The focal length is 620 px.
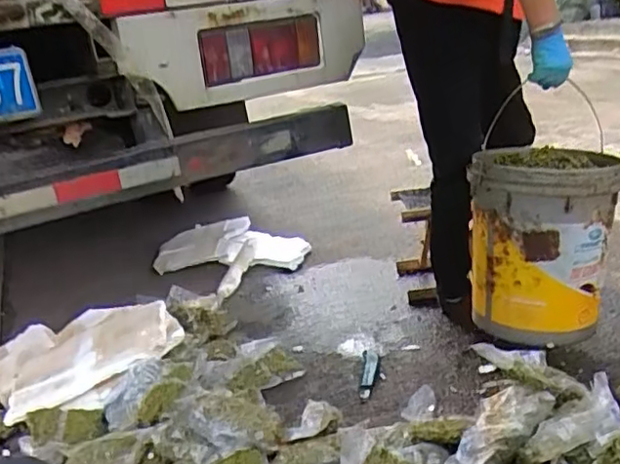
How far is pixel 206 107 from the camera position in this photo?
1.522 metres

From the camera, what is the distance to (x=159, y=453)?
1.070 meters

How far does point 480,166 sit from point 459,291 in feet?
1.378

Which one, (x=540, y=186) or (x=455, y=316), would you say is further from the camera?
(x=455, y=316)

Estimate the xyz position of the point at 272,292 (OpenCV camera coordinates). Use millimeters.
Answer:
(-107, 177, 1810)

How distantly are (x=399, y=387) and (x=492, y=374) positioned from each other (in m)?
0.204

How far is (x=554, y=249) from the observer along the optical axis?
1.215 meters

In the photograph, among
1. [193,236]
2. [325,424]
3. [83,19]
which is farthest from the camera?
[193,236]

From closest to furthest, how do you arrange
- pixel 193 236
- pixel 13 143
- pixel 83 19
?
pixel 83 19, pixel 13 143, pixel 193 236

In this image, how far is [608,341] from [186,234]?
139.2 cm

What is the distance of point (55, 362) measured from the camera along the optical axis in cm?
143.5

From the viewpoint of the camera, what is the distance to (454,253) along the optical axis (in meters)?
1.664

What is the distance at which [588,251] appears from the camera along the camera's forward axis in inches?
48.27

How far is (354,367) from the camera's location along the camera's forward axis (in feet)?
4.597

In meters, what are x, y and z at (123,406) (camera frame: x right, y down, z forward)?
(-0.355, 0.333, 1.205)

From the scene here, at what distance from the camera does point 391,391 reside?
4.329ft

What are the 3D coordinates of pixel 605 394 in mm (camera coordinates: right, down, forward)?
(461, 253, 954)

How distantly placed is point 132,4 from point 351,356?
916mm

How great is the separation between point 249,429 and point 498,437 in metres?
0.408

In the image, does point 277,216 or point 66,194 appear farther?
point 277,216

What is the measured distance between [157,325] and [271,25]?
0.807 meters

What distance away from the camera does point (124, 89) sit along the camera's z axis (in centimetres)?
144.6
